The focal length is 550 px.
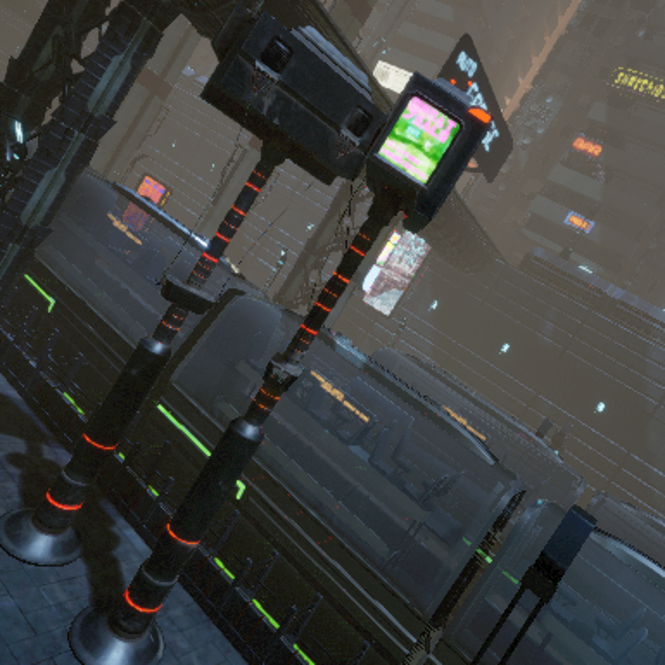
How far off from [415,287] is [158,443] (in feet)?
86.8

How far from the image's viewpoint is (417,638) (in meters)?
10.1

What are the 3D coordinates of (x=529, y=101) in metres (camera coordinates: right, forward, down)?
(17.62, 46.66, -20.63)

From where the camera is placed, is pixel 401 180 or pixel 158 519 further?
pixel 158 519

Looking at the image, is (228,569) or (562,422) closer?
(228,569)

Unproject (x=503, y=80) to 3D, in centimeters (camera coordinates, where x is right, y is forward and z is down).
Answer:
(2048, 6264, -3002)

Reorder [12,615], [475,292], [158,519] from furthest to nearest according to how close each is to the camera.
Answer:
[475,292] → [158,519] → [12,615]

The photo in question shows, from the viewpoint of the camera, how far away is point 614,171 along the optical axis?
41.4 meters

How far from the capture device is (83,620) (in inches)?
357

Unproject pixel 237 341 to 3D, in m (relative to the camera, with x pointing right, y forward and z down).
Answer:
(-2.36, 14.79, 0.20)

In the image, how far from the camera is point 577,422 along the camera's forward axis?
30922mm

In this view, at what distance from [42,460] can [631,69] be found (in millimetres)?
48137

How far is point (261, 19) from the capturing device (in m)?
8.11

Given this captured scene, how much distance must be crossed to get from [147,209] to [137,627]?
38.4ft

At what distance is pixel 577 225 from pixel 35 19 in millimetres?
58350

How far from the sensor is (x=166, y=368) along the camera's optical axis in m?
14.2

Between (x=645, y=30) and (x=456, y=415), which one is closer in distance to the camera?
(x=456, y=415)

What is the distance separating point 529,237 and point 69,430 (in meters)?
38.9

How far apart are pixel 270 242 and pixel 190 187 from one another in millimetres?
10583

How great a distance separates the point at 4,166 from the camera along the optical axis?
13.7 m

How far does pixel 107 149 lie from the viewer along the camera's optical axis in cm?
3592

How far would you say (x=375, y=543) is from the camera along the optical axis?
1093 centimetres

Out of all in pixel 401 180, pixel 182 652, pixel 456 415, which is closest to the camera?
pixel 401 180
